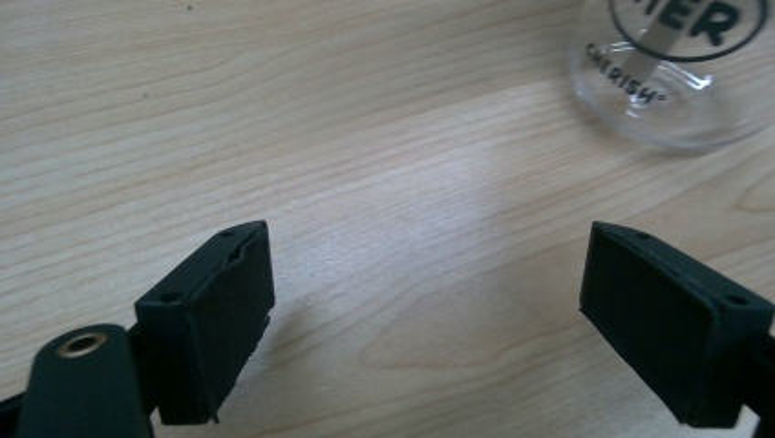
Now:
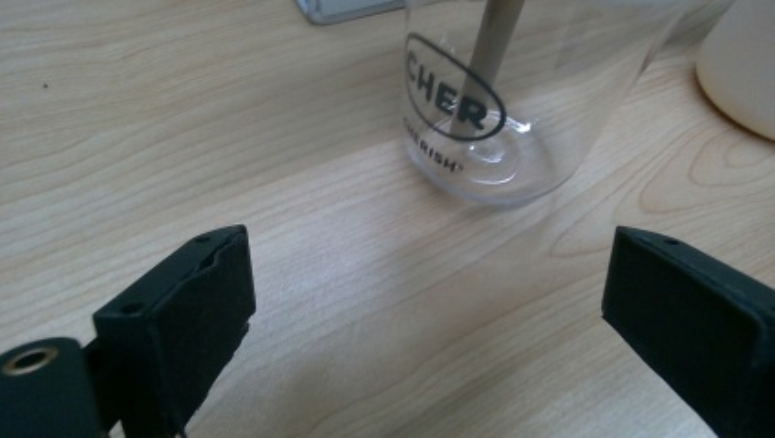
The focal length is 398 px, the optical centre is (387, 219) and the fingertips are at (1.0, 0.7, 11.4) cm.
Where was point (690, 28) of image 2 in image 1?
out of view
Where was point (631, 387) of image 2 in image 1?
out of view
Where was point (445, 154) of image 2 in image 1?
[644, 82]
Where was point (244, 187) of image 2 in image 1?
[394, 114]
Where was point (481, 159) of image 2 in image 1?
[687, 89]
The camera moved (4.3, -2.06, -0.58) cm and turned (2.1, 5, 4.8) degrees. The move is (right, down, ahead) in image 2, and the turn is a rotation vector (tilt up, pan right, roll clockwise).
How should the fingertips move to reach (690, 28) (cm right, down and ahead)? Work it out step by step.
Match in image 1: out of view, so can't triangulate
Depth by eye ≈ 22.4 cm
Right of the camera ≈ 17.2 cm
Down from the camera ≈ -10.9 cm
Offset = (right, down, depth) - fingertips = (17.2, -10.9, 22.4) - (1.0, 0.7, 11.4) = (16.2, -11.6, 11.0) cm
Between the fingers? no
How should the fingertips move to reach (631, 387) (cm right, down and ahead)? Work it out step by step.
Match in image 1: out of view, so can't triangulate
Depth by eye ≈ 12.0 cm
Right of the camera = (x - centre x) · depth / focal length = (631 - 387) · 12.0 / 398 = 7.4 cm
Down from the camera = (y - centre y) · depth / focal length = (387 - 219) · 12.0 / 398 = 5.1 cm
Offset = (right, down, depth) - fingertips = (7.4, 5.1, 12.0) - (1.0, 0.7, 11.4) = (6.4, 4.4, 0.6) cm
Between the fingers? no
